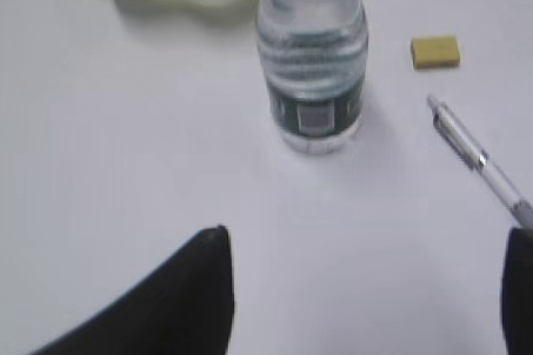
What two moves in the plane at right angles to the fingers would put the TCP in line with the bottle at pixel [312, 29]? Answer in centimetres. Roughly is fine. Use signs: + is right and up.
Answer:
(-2, +2)
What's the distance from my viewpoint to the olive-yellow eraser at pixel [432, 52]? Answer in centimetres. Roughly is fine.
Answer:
41
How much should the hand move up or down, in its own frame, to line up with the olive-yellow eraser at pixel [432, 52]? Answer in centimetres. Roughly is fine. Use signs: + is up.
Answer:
-3
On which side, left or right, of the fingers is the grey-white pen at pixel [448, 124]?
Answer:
right
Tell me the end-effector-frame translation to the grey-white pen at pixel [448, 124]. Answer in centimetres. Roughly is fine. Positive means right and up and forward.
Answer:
(+6, -7, +26)
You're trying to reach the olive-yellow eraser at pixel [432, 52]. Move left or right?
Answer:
right
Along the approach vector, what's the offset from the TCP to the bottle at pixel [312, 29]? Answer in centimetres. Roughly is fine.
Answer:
16
